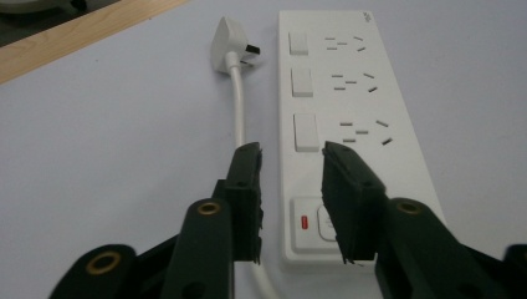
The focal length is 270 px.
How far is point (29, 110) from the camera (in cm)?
21.5
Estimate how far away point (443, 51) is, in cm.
24.9
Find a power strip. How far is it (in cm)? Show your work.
Pixel: (343, 107)
Opposite edges: (279, 140), (415, 138)
Size in pixels = sqrt((415 - 279)^2 + (140 - 138)^2) = 136 px
Real size: about 8.4 cm
Depth = focal length * real size / size in pixels = 270 * 8.4 / 136 = 16.7 cm
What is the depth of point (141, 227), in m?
0.163
